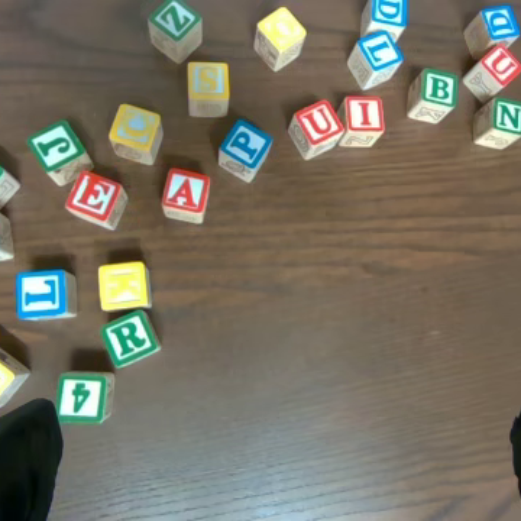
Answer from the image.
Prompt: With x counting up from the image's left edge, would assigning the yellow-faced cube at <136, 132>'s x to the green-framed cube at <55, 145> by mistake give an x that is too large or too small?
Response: Too large.

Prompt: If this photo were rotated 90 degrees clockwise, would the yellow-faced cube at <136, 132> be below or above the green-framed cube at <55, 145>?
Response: Below.

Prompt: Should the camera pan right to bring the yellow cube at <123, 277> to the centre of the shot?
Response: No.

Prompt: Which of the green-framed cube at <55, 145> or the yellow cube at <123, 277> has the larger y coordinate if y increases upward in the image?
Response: The green-framed cube.

